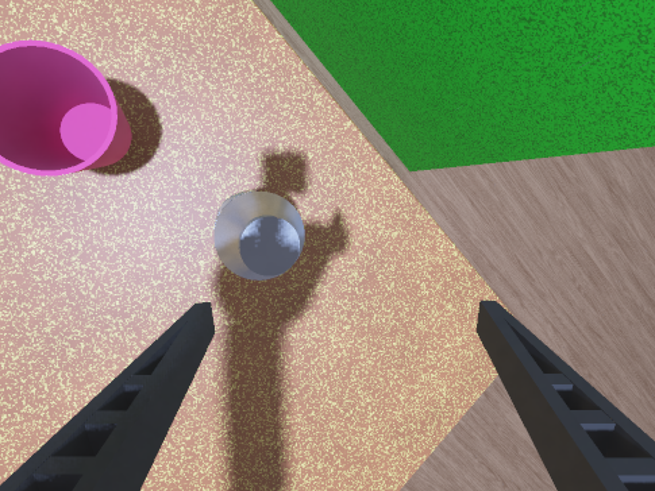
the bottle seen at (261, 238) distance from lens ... 194 millimetres
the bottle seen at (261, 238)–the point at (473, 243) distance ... 1271 millimetres
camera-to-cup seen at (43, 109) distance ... 266 millimetres
